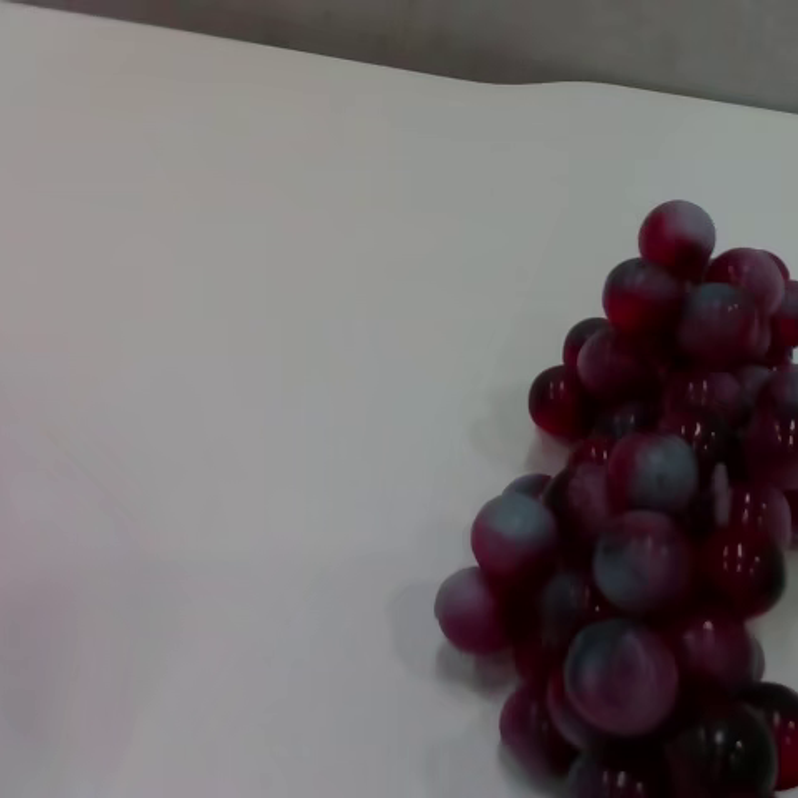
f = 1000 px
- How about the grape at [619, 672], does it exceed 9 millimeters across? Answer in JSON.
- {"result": true}
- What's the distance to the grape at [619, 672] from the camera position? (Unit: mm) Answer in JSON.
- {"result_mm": 188}
